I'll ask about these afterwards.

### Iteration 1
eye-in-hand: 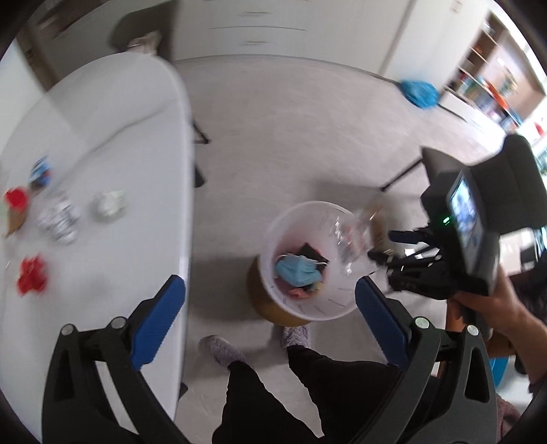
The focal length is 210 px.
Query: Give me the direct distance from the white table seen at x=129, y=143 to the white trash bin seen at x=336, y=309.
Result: Approx. 19.0 in.
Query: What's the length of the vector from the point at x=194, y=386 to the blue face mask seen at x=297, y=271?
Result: Approx. 31.2 in.
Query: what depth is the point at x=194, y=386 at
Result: Approx. 28.9 in.

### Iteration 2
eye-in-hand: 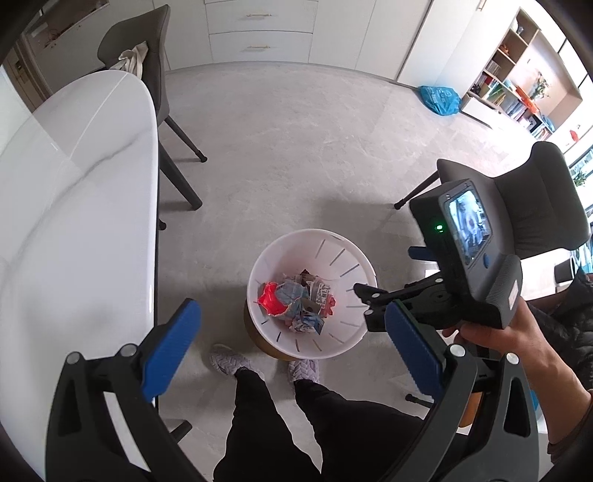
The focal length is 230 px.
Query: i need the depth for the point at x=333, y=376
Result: Approx. 32.7 in.
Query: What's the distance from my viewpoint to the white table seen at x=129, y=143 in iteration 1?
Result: Approx. 8.9 in.
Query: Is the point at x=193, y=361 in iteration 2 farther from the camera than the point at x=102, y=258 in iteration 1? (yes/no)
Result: Yes.
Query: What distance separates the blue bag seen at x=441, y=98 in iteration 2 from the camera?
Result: Approx. 54.5 in.
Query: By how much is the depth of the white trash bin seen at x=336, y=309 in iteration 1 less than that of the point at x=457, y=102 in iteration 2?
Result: 37.2 in.
